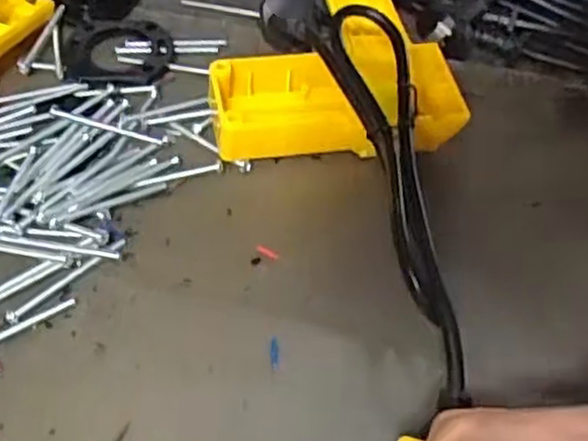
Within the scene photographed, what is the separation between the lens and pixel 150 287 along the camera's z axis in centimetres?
29.6

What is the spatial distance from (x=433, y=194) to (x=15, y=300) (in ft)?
0.632

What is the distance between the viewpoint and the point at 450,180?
0.352 meters

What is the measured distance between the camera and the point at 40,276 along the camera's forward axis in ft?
0.950

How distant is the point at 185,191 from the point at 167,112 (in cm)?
5.2

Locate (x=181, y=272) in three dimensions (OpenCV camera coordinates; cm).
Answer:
(-4.7, 2.1, 30.2)

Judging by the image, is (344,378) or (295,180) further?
(295,180)

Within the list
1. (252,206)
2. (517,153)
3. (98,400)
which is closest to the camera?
(98,400)

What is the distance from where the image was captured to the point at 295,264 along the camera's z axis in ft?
1.010

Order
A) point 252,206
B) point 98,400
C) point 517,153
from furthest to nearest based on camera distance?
point 517,153
point 252,206
point 98,400

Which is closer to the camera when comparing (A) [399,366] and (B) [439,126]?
(A) [399,366]

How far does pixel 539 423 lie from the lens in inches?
8.34

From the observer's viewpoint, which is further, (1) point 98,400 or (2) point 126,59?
(2) point 126,59

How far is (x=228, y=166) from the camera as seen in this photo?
13.23 inches

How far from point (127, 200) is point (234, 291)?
66 millimetres

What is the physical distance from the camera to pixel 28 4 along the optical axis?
0.394 meters

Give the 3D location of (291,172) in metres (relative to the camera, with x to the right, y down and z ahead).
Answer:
(-0.002, -0.023, 0.344)

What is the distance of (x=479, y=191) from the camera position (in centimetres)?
35.0

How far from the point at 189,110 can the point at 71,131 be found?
6.0cm

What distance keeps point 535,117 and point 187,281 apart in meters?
0.200

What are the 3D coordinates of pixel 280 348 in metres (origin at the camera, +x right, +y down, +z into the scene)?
(-0.006, 0.048, 0.282)

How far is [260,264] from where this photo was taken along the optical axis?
0.305 meters

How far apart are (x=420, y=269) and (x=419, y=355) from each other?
0.033 m
